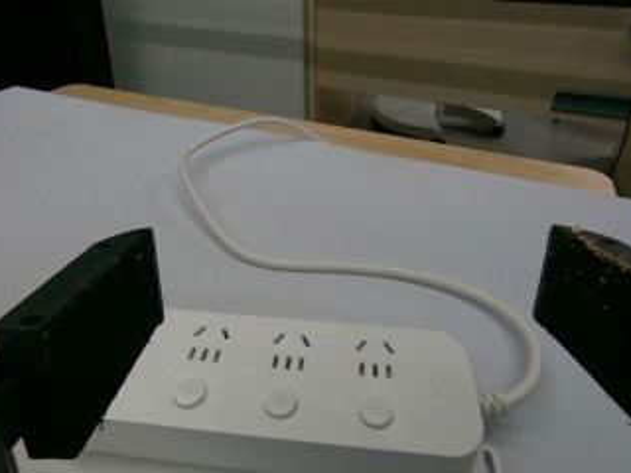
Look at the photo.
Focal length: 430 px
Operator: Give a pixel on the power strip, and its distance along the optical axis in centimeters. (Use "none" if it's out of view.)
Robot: column 308, row 387, 19.1 centimeters
